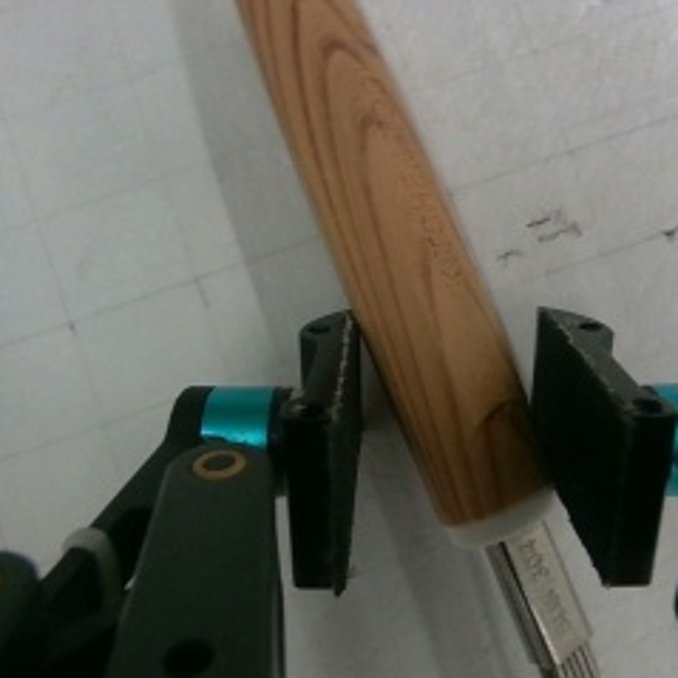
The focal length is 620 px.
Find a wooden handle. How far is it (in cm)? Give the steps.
Pixel: (412, 285)
Edges: (339, 267), (452, 221)
Size in the image = √((452 - 339)² + (267 - 221)²) = 122 px
Actual size ≈ 1.9 cm
Depth = focal length · actual size / size in the image = 620 · 1.9 / 122 = 9.7 cm
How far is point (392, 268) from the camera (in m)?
0.090
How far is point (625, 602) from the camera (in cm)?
10.9
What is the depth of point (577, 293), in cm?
11.1
